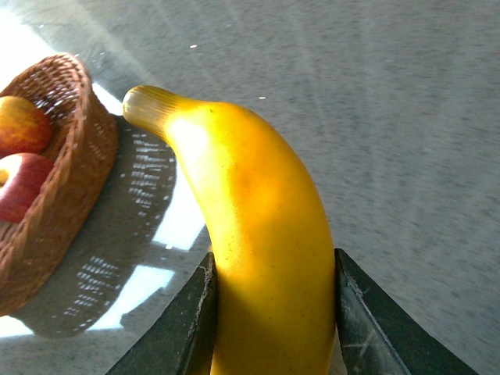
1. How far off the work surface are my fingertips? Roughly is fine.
The tips are 0.14 meters up.
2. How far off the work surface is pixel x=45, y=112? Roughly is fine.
It's 0.03 meters up.
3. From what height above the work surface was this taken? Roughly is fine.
The camera is at 0.24 meters.
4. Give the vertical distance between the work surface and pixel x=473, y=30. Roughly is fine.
Its height is 0.00 meters.
